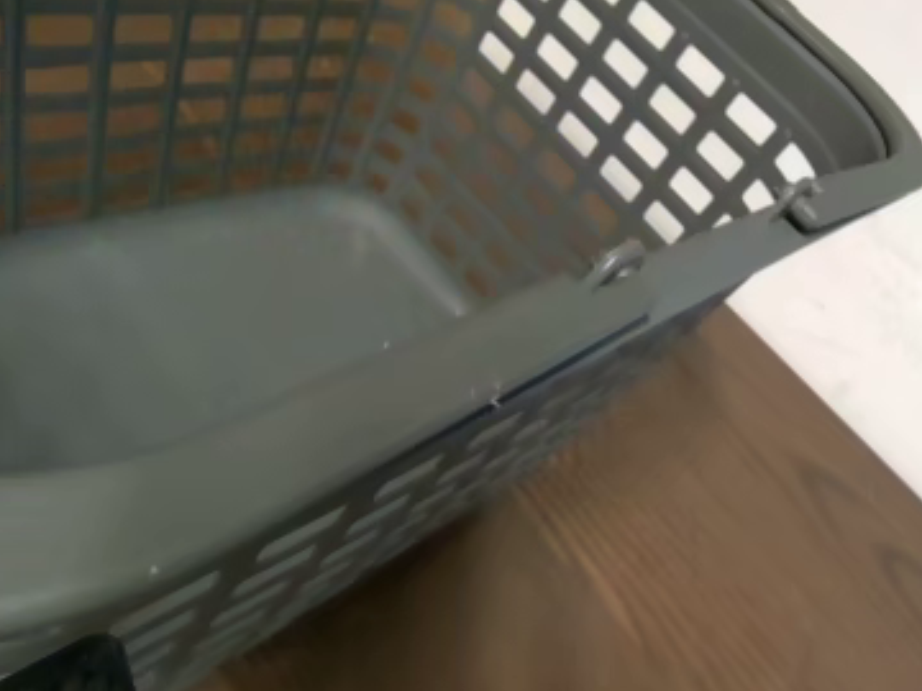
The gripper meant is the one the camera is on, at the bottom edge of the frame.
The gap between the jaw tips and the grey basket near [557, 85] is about 0.393 m.
